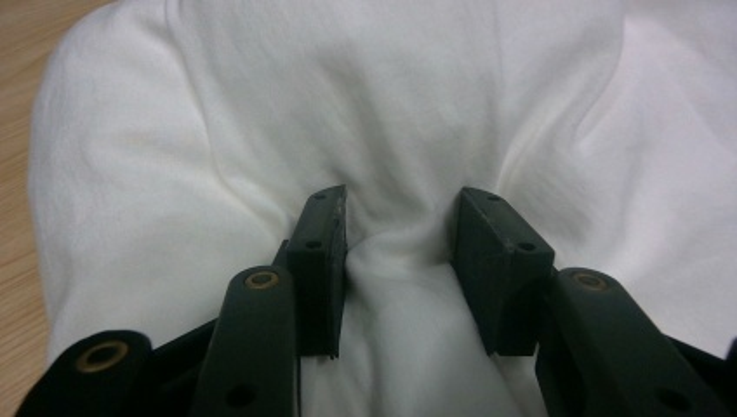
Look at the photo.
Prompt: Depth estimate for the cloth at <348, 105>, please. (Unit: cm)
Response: 10.8 centimeters

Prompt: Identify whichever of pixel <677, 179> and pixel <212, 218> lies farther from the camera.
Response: Pixel <677, 179>

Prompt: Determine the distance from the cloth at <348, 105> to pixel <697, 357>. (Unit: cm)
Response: 9.3 centimeters

